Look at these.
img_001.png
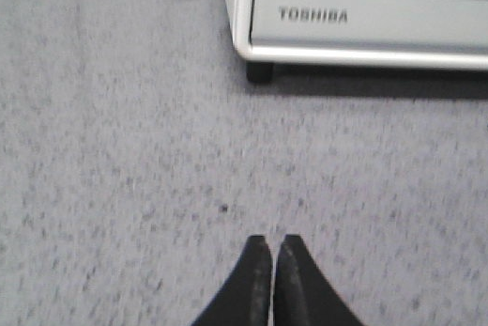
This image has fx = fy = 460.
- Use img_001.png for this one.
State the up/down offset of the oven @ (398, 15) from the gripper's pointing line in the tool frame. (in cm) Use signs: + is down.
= -4.3
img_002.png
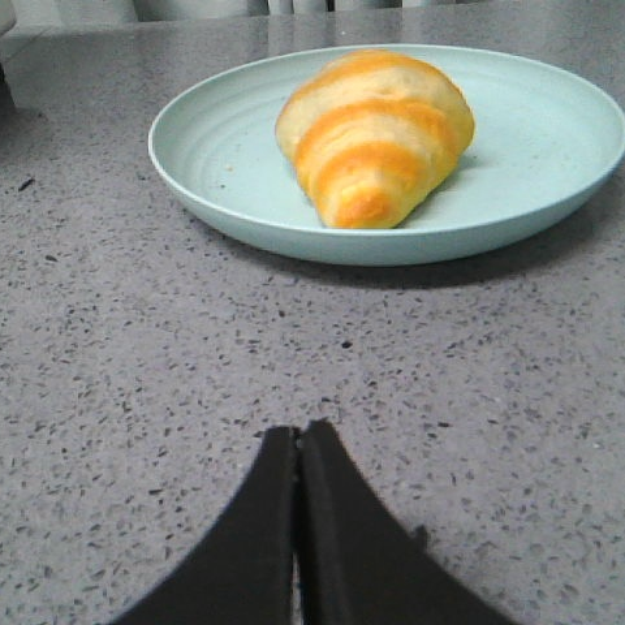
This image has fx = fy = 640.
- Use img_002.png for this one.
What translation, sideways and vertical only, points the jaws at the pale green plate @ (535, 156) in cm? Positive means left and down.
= -10.5, -3.0
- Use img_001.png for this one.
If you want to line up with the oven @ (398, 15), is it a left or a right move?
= right
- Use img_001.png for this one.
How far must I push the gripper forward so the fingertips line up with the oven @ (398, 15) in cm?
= 17.9
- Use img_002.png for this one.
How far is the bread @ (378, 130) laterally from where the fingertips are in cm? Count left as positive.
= -2.9
